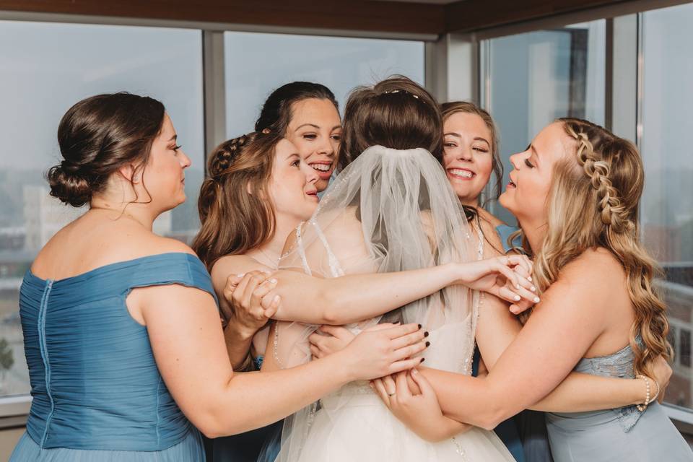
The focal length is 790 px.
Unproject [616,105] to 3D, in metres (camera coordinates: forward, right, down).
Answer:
(3.57, 1.21, -0.56)

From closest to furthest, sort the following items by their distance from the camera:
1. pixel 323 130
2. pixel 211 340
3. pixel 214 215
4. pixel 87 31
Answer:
pixel 211 340
pixel 214 215
pixel 323 130
pixel 87 31

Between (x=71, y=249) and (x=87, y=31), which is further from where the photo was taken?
(x=87, y=31)

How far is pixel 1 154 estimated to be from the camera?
362 centimetres

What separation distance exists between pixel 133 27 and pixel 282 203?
1905 mm

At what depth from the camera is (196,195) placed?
4.00 m

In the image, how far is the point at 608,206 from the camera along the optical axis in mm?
1950

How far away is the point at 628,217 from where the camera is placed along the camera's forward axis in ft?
6.67

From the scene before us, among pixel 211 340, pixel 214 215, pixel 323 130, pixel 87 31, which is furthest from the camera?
pixel 87 31

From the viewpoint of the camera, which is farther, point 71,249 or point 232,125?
point 232,125

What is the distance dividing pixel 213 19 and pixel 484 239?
2316mm

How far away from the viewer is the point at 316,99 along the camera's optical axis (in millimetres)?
2914

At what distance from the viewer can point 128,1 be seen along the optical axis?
362 cm

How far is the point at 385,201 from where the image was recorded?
1.84 meters

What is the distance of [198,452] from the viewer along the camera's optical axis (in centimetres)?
192

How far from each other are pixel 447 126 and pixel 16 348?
235 cm

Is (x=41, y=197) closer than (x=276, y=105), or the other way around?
(x=276, y=105)

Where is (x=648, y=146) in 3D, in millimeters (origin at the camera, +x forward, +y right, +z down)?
(3488, 1326, -369)

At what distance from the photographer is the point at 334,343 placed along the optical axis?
184 centimetres

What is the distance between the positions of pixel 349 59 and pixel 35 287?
2.88 meters

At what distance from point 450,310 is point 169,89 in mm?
2518

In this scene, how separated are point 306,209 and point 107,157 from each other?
0.76 meters

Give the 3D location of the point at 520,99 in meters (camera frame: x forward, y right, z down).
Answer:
(4.30, 0.94, -0.71)
